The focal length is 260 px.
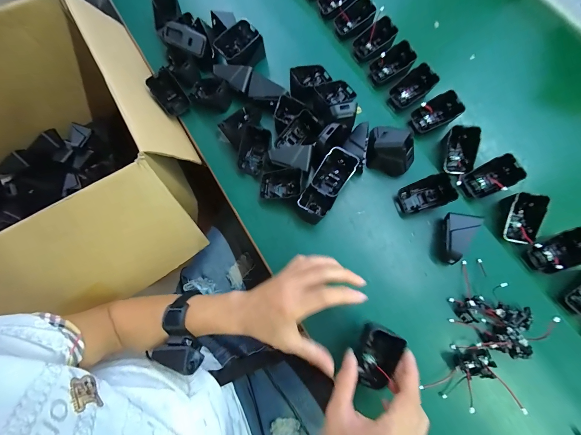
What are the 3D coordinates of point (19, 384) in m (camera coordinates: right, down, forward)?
(-0.231, 0.143, 0.221)

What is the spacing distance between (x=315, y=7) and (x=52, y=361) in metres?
0.668

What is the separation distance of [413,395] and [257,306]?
0.587 feet

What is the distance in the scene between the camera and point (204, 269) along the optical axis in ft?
1.613

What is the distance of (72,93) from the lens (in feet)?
1.820

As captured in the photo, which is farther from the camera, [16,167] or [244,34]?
[16,167]

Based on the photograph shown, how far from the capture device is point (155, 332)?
1.173 feet

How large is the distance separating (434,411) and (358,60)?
54.1 cm

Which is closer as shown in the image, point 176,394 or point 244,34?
point 176,394

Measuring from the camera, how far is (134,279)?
419 mm

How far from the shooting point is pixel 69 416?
23.8 centimetres

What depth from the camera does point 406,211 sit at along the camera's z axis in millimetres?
381

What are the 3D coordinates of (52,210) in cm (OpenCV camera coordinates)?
(-30.8, -0.9, 33.5)

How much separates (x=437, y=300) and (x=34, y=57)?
795 millimetres

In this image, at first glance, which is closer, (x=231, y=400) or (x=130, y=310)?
(x=130, y=310)

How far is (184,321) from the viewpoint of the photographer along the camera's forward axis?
1.102 ft

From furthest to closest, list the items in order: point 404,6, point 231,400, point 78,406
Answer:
point 404,6, point 231,400, point 78,406

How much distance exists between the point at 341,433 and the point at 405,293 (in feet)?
0.626

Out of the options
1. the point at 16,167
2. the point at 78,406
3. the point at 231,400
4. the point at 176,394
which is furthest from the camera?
the point at 16,167

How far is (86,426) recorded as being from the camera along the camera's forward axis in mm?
245

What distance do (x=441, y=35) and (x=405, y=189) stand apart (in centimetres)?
59.7

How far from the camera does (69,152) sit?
2.077ft

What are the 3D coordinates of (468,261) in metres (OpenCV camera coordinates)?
(0.250, 0.062, 0.362)
